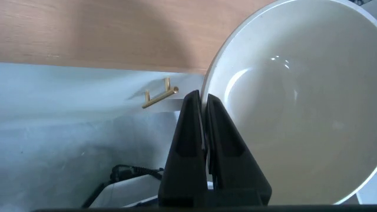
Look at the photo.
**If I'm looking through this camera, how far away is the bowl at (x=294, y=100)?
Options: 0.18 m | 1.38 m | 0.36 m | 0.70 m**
0.18 m

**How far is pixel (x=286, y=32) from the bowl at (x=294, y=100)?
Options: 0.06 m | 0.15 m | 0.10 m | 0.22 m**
0.06 m

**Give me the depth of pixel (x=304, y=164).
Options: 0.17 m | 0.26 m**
0.17 m

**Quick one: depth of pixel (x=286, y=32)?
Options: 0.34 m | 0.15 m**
0.15 m

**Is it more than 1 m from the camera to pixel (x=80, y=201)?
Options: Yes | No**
No

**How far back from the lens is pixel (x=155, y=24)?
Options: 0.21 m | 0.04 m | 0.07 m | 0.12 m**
0.21 m

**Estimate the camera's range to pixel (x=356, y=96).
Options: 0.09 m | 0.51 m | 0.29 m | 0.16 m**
0.16 m

